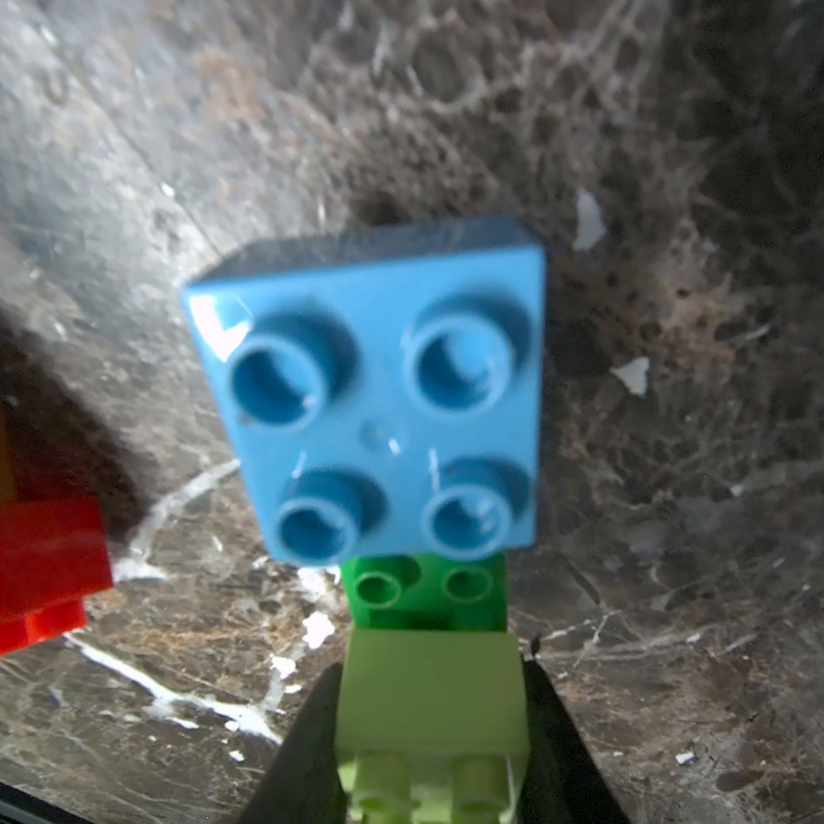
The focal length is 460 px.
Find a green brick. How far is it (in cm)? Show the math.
Pixel: (432, 748)
Edges: (336, 726), (527, 726)
Size in the image = 527 - 336 = 191 px
Real size ≈ 3.1 cm
Distance from the camera = focal length × real size / size in the image = 460 × 3.1 / 191 = 7.5 cm
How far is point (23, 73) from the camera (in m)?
0.063
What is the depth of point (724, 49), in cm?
6.2
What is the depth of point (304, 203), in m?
0.072
